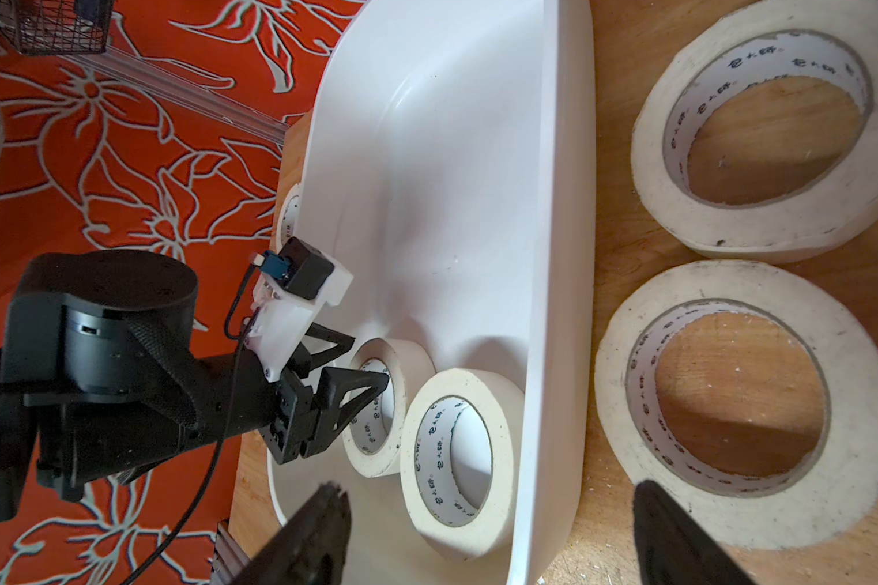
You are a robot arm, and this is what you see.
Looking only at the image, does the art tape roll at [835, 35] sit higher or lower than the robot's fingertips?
Higher
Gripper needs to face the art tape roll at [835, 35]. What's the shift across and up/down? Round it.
15cm right and 10cm up
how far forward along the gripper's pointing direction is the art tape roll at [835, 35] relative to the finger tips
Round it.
About 13cm
